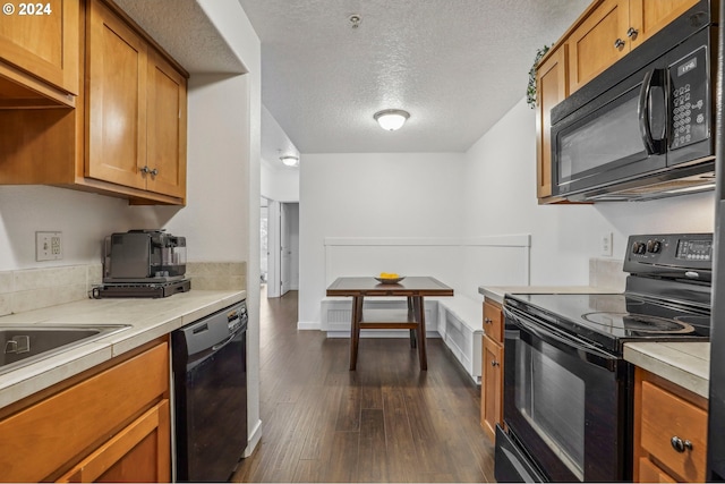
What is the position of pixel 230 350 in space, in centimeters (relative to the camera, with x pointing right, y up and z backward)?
(-61, -50, -172)

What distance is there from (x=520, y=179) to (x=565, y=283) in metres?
1.05

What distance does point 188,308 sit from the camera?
149 centimetres

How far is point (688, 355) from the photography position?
84 centimetres

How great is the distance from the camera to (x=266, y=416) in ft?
8.04

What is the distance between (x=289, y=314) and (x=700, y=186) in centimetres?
526

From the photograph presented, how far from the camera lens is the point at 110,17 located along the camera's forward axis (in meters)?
1.49

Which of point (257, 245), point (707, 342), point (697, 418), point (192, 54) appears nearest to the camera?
point (697, 418)

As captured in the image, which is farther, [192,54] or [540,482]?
[192,54]

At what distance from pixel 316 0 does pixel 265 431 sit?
2.38 metres

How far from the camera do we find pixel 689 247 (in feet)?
4.62

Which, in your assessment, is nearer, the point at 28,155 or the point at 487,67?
the point at 28,155

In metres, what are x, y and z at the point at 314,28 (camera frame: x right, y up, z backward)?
(-0.27, 1.17, -2.06)

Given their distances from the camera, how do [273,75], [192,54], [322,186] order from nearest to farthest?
1. [192,54]
2. [273,75]
3. [322,186]

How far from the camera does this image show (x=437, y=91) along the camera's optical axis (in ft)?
9.53

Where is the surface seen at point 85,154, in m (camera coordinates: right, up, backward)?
(-1.02, 0.32, -1.38)

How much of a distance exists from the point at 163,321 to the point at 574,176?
172 cm

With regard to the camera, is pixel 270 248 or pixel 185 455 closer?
pixel 185 455

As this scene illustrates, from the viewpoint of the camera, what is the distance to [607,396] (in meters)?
0.97

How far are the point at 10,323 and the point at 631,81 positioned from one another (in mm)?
2206

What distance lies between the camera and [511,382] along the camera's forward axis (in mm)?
1641

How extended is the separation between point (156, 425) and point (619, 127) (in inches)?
74.6

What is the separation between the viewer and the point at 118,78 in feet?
5.09
